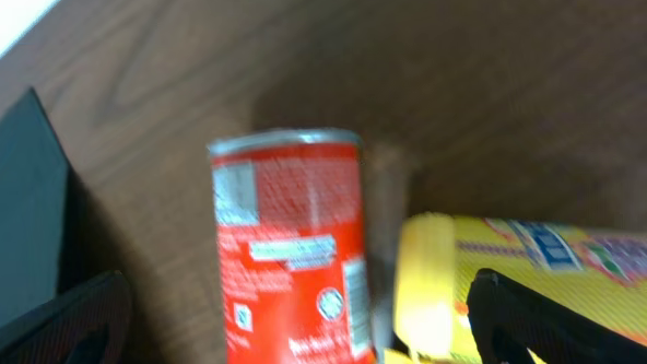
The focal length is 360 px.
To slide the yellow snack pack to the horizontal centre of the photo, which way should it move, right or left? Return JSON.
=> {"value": "left"}
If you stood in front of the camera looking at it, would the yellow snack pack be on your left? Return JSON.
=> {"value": "yes"}
